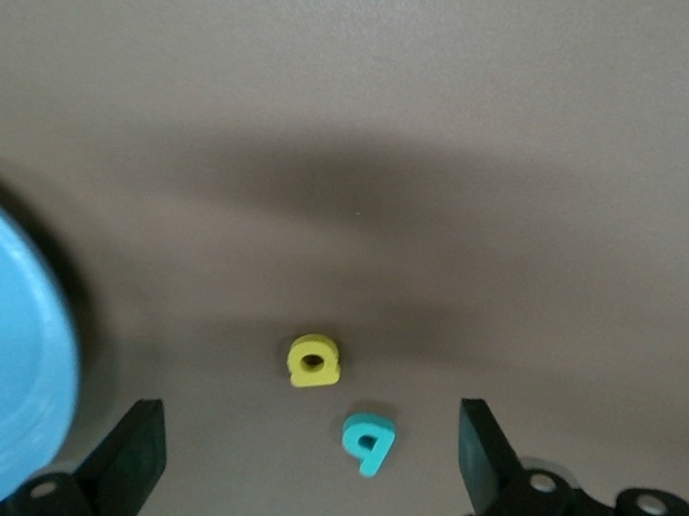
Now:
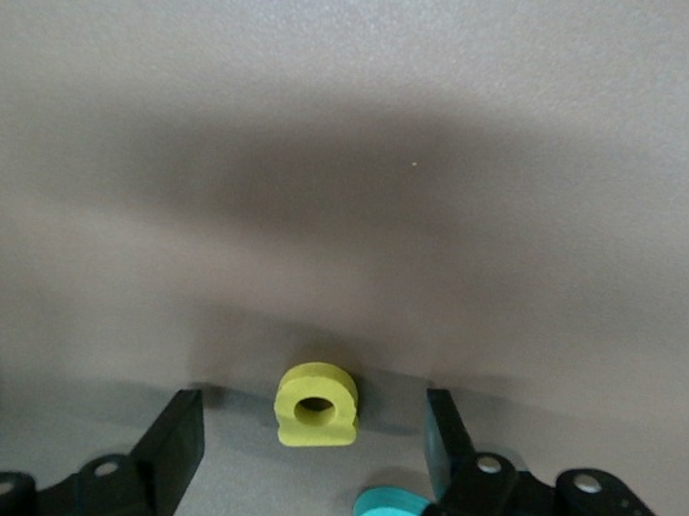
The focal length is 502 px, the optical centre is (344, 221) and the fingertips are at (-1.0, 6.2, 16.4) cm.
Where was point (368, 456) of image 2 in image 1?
[349, 391]
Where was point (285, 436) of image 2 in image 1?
[295, 380]
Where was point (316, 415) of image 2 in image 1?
[313, 366]
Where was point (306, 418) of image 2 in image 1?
[307, 368]
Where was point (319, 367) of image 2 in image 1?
[313, 336]
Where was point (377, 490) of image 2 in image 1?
[357, 415]
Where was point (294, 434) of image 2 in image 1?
[300, 378]
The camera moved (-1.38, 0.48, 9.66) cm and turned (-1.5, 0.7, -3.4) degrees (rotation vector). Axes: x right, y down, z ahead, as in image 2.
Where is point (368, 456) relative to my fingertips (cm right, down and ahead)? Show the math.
Match in image 1: (349, 391)
Lens distortion: small
With the camera's turn undone = (349, 391) rotated by (1.5, -0.7, 3.4) degrees = (333, 376)
Disparity in y = 376 - 456 = -80 px
Pixels from centre = 376 - 221 = 155 px
Depth = (focal length * move down - pixels from centre * move ahead) / disparity = (502 * 0.48 - 155 * 9.66) / (-80) = (240.96 - 1497.3) / (-80) = -1256.34 / (-80) = 15.7 cm
Right of the camera = (x - centre x) * depth / focal length = (368 - 344) * 15.7 / 502 = 0.8 cm
Down from the camera = (y - centre y) * depth / focal length = (456 - 221) * 15.7 / 502 = 7.3 cm
From the fingertips = (right, down, depth) - fingertips = (0.8, 7.3, 15.7) - (-1.0, 6.2, 16.4) = (1.8, 1.1, -0.7) cm
Would the fingertips close on that exact spot? maybe
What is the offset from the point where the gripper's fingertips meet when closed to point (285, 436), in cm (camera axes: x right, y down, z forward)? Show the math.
Match in image 1: (295, 380)
Lens distortion: small
With the camera's turn undone = (295, 380) rotated by (1.5, -0.7, 3.4) degrees = (280, 363)
Disparity in y = 363 - 436 = -73 px
Pixels from centre = 363 - 221 = 142 px
Depth = (focal length * move down - pixels from centre * move ahead) / disparity = (502 * 0.48 - 142 * 9.66) / (-73) = (240.96 - 1371.72) / (-73) = -1130.76 / (-73) = 15.5 cm
Right of the camera = (x - centre x) * depth / focal length = (285 - 344) * 15.5 / 502 = -1.8 cm
Down from the camera = (y - centre y) * depth / focal length = (436 - 221) * 15.5 / 502 = 6.6 cm
From the fingertips = (right, down, depth) - fingertips = (-1.8, 6.6, 15.5) - (-1.0, 6.2, 16.4) = (-0.8, 0.4, -0.9) cm
Would the fingertips close on that exact spot? yes
